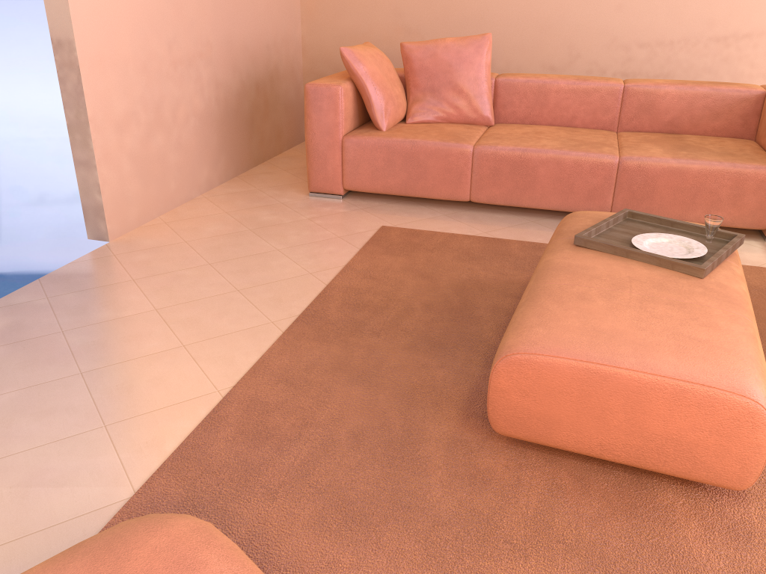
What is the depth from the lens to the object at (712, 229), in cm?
231.3
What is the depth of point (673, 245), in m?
2.24
